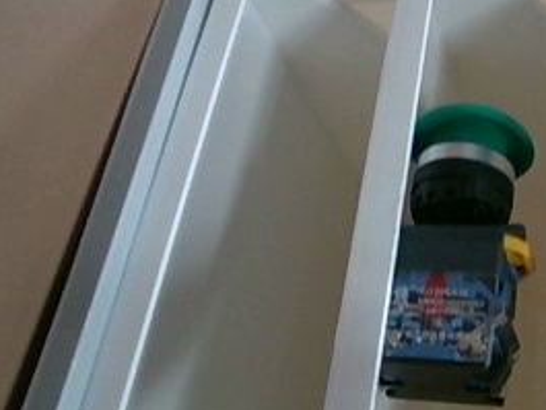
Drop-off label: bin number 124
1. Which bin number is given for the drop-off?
The drop-off is bin number 124.
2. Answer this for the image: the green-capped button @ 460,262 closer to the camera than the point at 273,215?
Yes.
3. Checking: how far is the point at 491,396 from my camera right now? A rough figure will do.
Approx. 20 cm.
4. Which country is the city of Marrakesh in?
Morocco
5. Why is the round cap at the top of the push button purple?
The round cap is green, not purple.
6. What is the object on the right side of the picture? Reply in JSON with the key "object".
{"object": "push button switch"}
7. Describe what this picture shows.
A push button switch with a green cap and a dark body lies in a pale compartment beside a light-coloured divider, with a brown surface off to the left.
